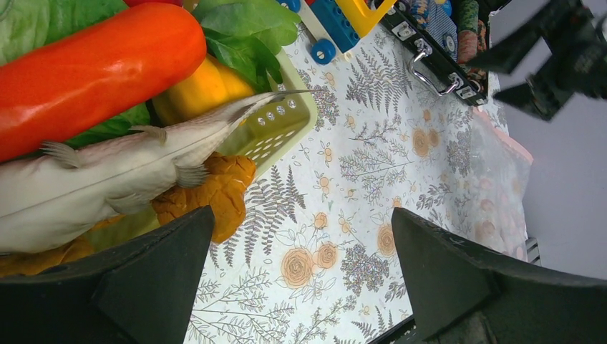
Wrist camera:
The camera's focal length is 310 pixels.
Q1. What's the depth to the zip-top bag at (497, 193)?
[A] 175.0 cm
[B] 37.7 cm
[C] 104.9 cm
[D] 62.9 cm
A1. D

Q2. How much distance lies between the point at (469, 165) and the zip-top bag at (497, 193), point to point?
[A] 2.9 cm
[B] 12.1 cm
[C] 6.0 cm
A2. B

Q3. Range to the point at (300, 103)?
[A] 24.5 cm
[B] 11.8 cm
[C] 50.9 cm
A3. A

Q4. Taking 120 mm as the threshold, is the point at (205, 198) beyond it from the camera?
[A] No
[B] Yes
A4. B

